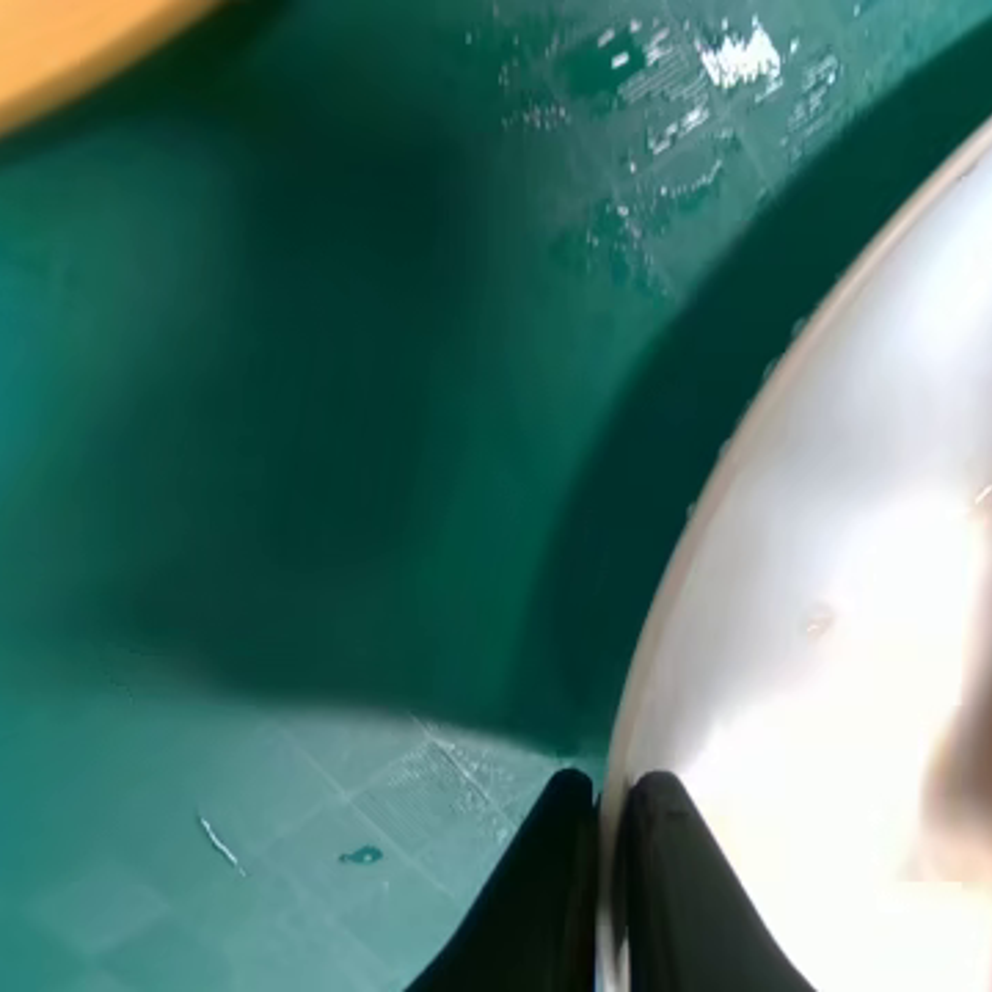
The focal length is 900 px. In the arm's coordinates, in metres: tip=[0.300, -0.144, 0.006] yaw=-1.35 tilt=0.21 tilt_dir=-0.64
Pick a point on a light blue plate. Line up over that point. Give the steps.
Light blue plate: at (913, 687)
Going straight down, the gripper lands at: (590, 760)
Offset right in the picture ≈ 0.038 m
Offset up in the picture ≈ 0.009 m
Picture right, in the arm's axes = (cos(yaw), sin(yaw)) = (cos(-1.35), sin(-1.35)) = (0.219, -0.976)
Picture up, in the arm's axes = (-sin(yaw), cos(yaw)) = (0.976, 0.219)
Move = offset right × picture right + offset up × picture up = 0.038 × (0.219, -0.976) + 0.009 × (0.976, 0.219) = (0.017, -0.035) m
Goal = tip + move = (0.300, -0.144) + (0.017, -0.035) = (0.317, -0.179) m
Distance to move = √(0.017² + (-0.035)²) = 0.039 m
Lined up before moving (within 0.02 m)? 0.039 ≥ 0.02, so no
